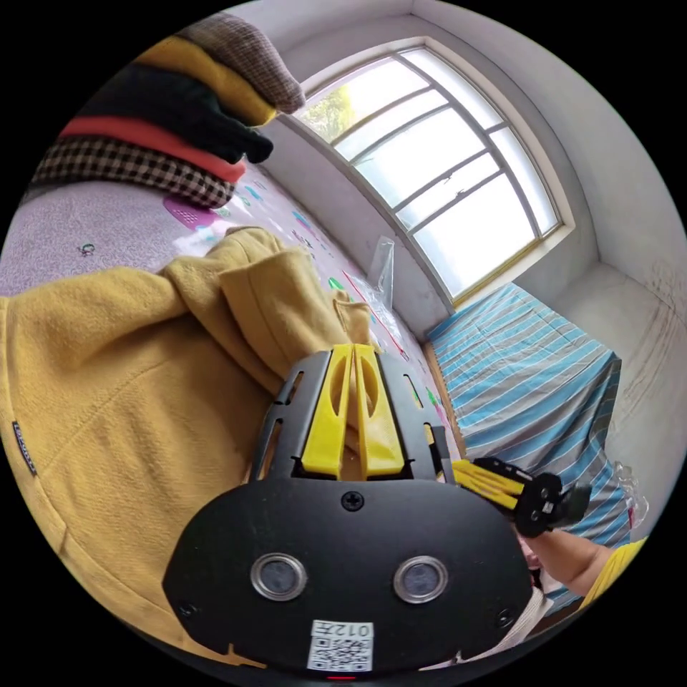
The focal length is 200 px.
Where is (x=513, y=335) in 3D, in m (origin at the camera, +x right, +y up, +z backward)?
(1.217, 0.093, -1.168)

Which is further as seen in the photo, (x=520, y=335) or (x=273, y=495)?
(x=520, y=335)

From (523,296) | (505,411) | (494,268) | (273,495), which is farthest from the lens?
(494,268)

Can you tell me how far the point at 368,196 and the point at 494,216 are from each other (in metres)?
1.436

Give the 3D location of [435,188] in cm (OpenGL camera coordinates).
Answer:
(88.6, 161.1, -152.4)

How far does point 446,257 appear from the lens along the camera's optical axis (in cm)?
187.2

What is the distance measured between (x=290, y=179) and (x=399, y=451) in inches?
84.05

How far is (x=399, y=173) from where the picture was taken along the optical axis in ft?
4.890

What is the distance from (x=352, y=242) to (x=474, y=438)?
1778 mm

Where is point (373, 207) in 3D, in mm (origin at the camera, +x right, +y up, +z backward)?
(231, 1247, -1521)

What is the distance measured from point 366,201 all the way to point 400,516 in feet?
6.514

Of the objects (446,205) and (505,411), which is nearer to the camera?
(505,411)

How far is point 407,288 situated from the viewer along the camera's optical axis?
183.6 cm

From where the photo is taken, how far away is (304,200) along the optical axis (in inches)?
58.89

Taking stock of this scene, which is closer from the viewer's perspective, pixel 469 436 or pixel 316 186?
pixel 469 436

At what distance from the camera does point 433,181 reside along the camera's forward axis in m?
1.462

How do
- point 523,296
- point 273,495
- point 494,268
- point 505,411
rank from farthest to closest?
point 494,268 > point 523,296 > point 505,411 > point 273,495

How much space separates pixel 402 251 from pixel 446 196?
849mm

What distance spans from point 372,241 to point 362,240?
0.092 meters

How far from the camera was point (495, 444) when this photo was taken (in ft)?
2.656

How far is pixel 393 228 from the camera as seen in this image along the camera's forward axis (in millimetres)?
1598

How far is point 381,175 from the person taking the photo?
59.75 inches

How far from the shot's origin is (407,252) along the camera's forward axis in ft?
5.518
